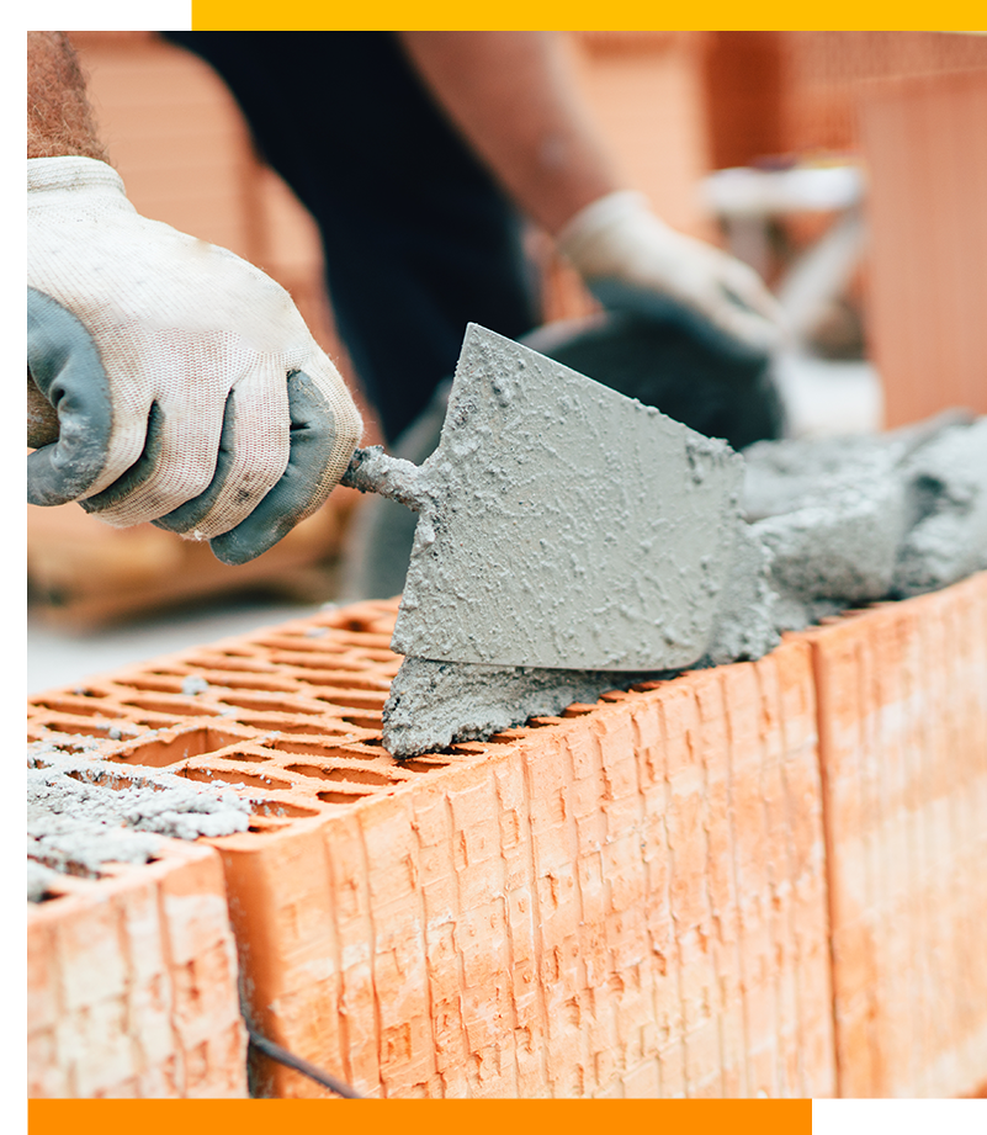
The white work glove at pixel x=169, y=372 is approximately 10.3 centimeters in width.
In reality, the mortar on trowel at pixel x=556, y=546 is 14.2 centimeters wide.
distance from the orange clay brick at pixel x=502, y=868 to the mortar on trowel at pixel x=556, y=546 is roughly 11.3 centimeters
